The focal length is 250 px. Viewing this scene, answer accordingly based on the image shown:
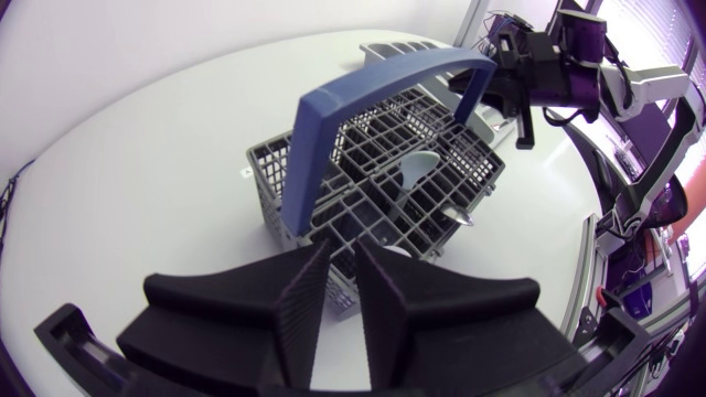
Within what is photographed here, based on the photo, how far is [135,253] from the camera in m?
0.215

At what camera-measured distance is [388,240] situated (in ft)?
0.524

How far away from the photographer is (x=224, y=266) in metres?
0.237

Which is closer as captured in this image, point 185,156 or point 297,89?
point 185,156

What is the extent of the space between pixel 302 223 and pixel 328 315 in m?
0.144

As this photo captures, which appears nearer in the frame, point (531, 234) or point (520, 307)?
point (520, 307)

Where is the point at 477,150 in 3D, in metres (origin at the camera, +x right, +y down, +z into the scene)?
(0.141, -0.031, 0.235)

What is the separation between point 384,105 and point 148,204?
0.319 m

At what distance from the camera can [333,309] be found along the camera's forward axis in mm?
229

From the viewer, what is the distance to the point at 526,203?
37.3 cm

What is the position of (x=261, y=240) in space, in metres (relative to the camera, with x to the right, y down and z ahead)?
(-0.090, 0.068, 0.264)

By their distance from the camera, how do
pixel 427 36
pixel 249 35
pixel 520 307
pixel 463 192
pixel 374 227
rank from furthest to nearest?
1. pixel 427 36
2. pixel 249 35
3. pixel 463 192
4. pixel 374 227
5. pixel 520 307

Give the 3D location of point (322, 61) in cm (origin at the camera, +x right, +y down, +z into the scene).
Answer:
(-4.7, -27.8, 54.0)

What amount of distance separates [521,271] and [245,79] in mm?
595

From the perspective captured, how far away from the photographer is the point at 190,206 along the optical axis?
269 mm

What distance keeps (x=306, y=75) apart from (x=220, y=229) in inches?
14.21

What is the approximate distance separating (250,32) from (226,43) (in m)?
0.069

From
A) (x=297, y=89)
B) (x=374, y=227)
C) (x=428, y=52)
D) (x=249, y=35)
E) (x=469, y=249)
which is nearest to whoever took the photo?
(x=428, y=52)

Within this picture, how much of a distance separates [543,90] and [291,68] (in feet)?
1.535

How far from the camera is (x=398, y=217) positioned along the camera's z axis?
17.1cm

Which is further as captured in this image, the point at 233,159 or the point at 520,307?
the point at 233,159

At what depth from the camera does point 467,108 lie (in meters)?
0.236

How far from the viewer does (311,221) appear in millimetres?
151
